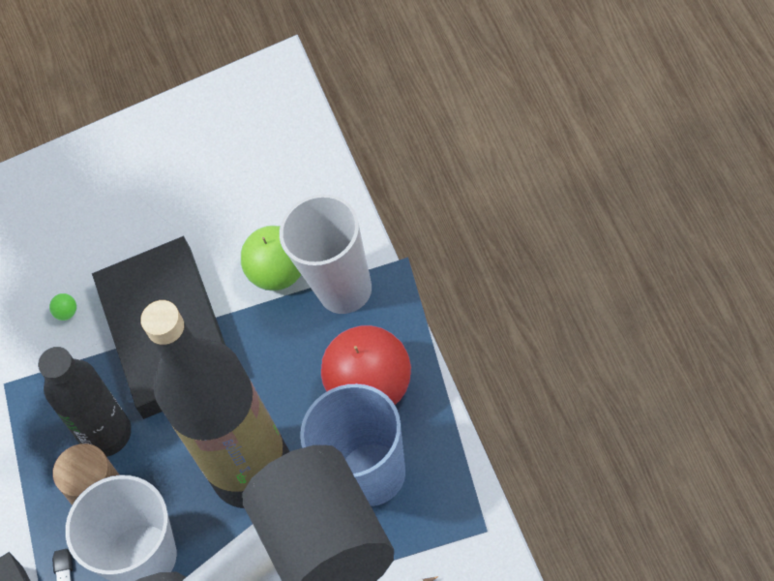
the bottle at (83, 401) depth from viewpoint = 1.97 m
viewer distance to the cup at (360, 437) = 2.00 m
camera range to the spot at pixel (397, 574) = 1.95 m
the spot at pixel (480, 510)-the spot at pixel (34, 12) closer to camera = The spot at pixel (480, 510)
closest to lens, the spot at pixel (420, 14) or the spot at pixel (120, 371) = The spot at pixel (120, 371)
